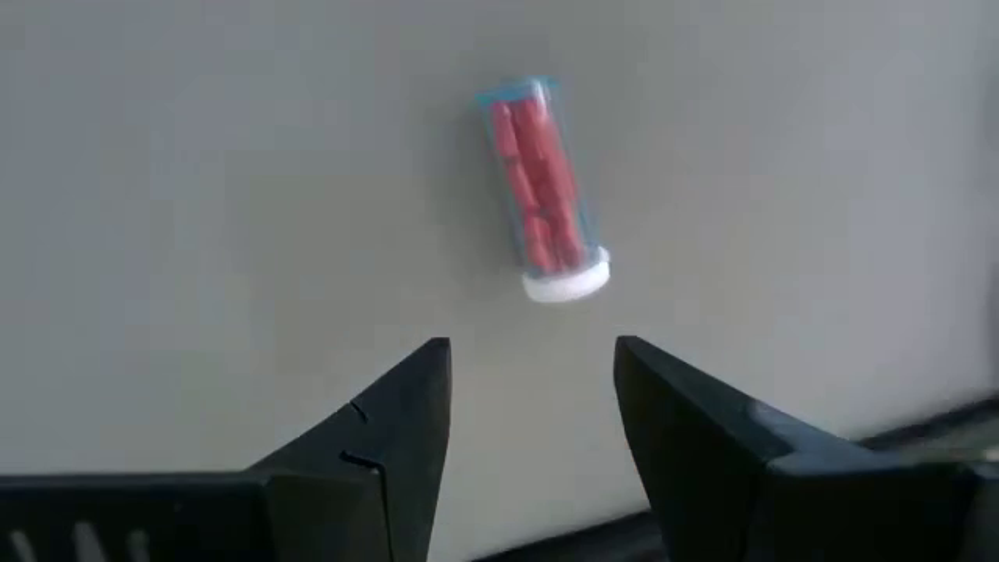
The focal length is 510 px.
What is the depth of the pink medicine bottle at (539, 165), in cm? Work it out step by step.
Physical size ≈ 6.5 cm
Opposite edges: (519, 82), (573, 298)
Apparent size = √((573 − 519)² + (298 − 82)²) = 223 px
Distance = focal length × physical size / apparent size = 510 × 6.5 / 223 = 14.9 cm
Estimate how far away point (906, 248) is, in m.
0.196
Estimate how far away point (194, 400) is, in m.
0.166
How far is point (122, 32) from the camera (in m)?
0.130
